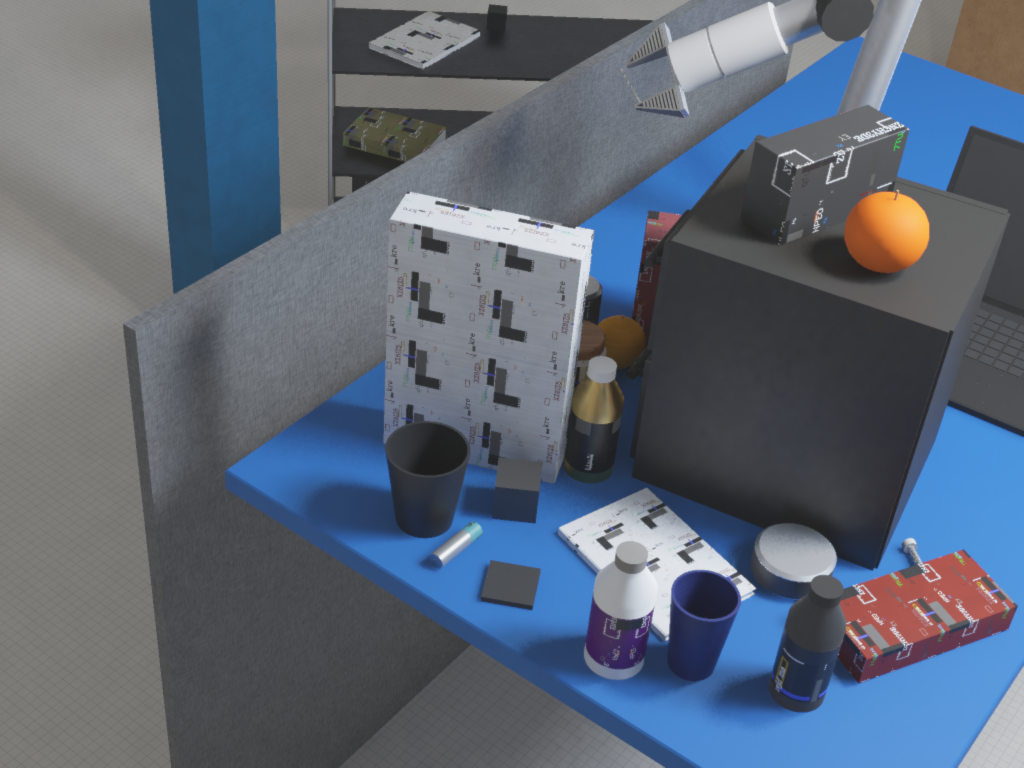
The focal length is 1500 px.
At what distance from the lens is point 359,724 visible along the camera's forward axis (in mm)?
2475

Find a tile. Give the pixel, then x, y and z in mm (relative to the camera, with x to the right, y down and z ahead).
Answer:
(510, 585), at (-2, 205, 1529)

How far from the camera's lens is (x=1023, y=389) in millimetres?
1842

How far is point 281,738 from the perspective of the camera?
7.455 feet

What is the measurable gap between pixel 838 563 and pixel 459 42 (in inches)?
82.09

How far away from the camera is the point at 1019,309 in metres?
1.964

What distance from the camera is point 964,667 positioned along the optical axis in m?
1.497

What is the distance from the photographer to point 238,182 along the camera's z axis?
306.4 cm

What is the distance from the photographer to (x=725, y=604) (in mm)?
1442

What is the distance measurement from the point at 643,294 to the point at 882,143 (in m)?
0.409

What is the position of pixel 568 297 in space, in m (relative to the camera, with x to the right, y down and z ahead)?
(0.057, -0.087, 1.507)

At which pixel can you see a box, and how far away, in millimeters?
(485,327), 1557 millimeters

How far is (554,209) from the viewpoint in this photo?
88.61 inches

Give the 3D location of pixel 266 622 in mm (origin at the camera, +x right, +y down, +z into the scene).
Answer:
(-340, 331, 2087)

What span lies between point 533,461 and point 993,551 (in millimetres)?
508

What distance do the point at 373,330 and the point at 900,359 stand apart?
2.561ft

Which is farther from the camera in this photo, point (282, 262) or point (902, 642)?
point (282, 262)

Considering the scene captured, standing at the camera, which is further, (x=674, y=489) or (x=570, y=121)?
(x=570, y=121)

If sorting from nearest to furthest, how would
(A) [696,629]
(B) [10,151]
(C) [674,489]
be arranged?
1. (A) [696,629]
2. (C) [674,489]
3. (B) [10,151]
